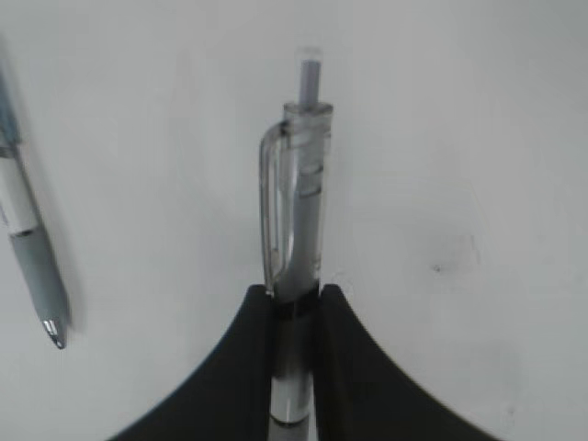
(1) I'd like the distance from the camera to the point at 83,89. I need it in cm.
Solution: 18.7cm.
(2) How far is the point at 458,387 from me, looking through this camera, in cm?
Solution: 21.9cm.
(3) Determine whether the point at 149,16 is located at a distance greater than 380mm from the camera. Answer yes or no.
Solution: No.
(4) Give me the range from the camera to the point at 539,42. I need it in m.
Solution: 0.182m.
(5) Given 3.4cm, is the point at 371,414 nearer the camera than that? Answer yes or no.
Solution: No.
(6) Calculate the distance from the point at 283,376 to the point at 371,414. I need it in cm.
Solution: 5.4cm.
